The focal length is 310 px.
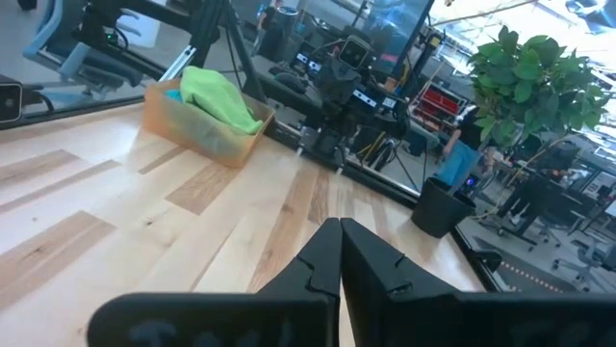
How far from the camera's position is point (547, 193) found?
14.417ft

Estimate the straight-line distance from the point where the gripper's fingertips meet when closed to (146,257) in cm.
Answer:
24.5

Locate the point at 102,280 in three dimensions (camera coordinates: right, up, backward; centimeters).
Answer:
(-16.5, -8.3, -24.6)

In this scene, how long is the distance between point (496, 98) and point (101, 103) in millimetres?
670

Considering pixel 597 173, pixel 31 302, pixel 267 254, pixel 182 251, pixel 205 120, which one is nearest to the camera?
pixel 31 302

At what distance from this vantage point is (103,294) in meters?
0.237

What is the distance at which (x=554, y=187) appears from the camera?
4348mm

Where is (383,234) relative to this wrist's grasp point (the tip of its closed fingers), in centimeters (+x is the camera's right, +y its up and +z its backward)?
(12.4, -9.0, -46.1)

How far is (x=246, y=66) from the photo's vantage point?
0.720 m

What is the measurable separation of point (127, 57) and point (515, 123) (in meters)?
0.833

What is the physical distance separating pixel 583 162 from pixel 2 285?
560.5 cm

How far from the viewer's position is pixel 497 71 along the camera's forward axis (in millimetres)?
535

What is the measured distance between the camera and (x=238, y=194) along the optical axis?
0.458m

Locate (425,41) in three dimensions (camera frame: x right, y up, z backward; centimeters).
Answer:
(57.6, 66.0, -153.7)

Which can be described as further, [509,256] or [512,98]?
[509,256]

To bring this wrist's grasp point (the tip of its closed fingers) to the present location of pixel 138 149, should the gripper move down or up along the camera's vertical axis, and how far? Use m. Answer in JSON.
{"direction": "up", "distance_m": 0.054}

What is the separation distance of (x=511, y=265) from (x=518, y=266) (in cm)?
14.7

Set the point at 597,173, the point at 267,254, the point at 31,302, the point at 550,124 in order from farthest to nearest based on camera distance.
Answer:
the point at 597,173 → the point at 550,124 → the point at 267,254 → the point at 31,302

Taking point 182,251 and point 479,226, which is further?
point 479,226

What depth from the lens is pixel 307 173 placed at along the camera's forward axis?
662mm

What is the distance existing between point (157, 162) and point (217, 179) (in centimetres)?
8.5

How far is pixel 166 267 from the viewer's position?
0.936 feet

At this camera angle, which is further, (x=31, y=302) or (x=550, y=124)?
(x=550, y=124)

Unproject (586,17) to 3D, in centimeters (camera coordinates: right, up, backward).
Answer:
(315.5, 179.3, -353.1)

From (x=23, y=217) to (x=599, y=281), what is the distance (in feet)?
18.552

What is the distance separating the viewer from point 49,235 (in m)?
0.259

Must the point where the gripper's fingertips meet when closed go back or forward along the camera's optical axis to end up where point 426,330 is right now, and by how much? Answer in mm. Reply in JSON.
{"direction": "back", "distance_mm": 66}
